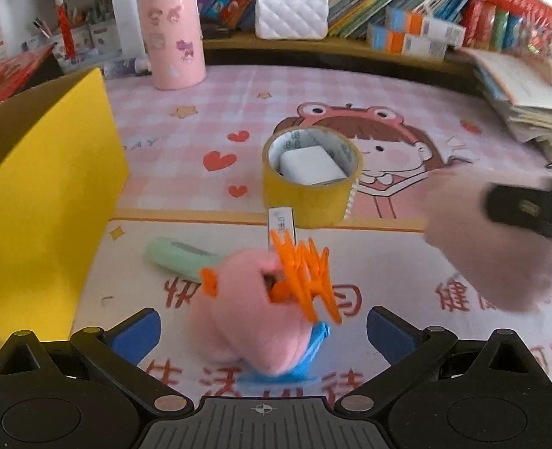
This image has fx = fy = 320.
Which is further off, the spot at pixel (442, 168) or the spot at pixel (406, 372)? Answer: Farther: the spot at pixel (442, 168)
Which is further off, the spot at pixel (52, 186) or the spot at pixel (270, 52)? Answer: Farther: the spot at pixel (270, 52)
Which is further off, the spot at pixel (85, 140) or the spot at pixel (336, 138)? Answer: Farther: the spot at pixel (336, 138)
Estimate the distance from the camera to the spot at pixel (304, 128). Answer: It's about 11.2 in away.
